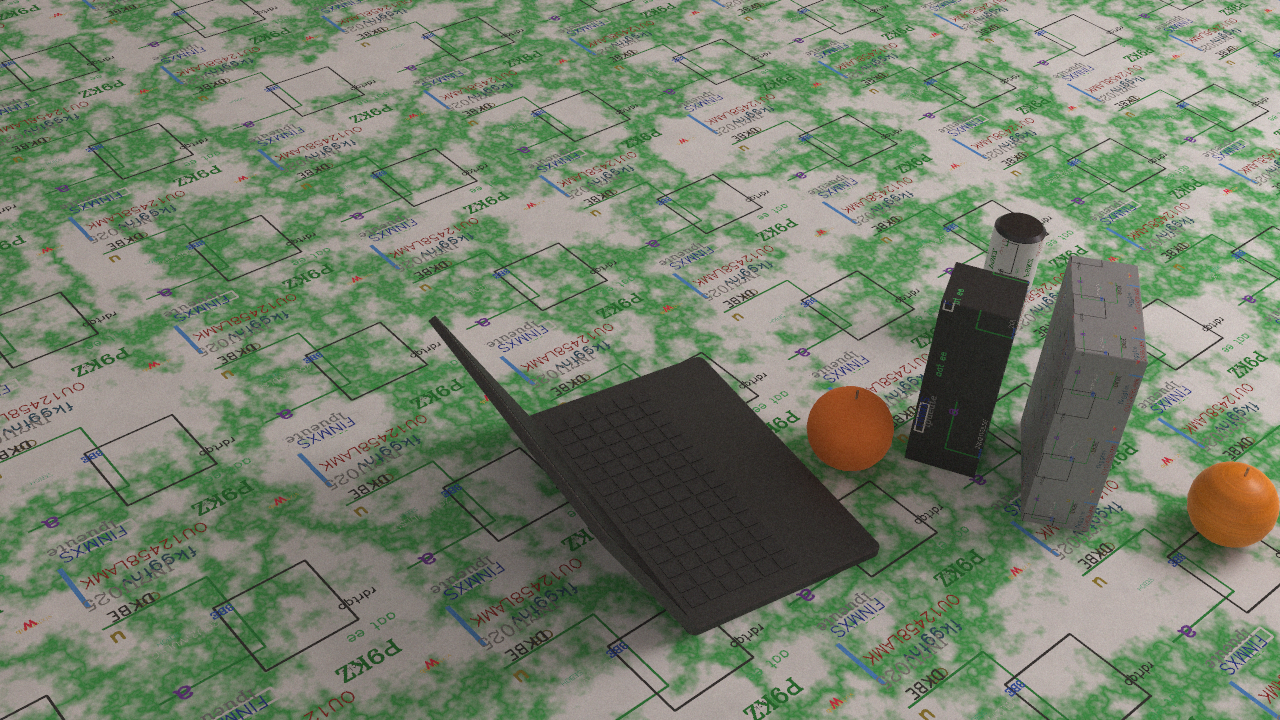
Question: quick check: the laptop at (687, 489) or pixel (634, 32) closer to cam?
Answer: The laptop at (687, 489).

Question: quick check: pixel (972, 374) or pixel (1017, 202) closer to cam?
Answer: Pixel (972, 374).

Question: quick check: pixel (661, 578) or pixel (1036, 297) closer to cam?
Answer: Pixel (661, 578).

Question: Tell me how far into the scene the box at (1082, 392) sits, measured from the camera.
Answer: Around 1.37 metres.

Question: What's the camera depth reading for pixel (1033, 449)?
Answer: Around 1.48 metres.

